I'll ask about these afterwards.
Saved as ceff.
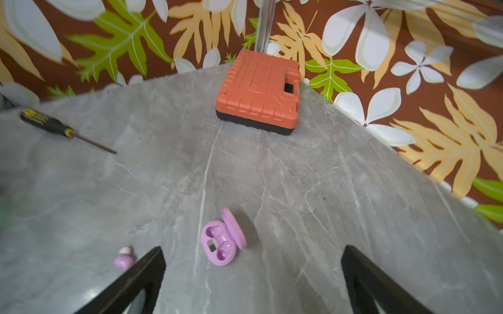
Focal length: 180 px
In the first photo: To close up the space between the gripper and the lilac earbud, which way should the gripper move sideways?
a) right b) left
b
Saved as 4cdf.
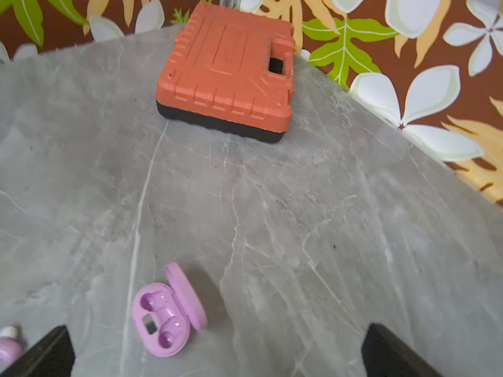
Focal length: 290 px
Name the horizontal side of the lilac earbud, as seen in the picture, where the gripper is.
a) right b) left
a
